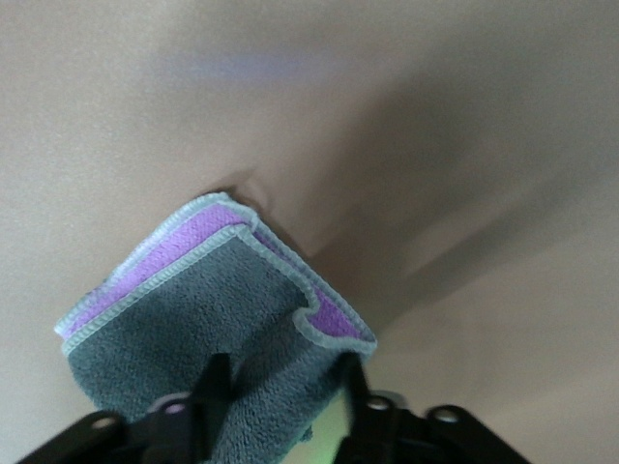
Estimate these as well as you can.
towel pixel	(x=184, y=318)
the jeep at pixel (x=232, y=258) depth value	jeep not visible
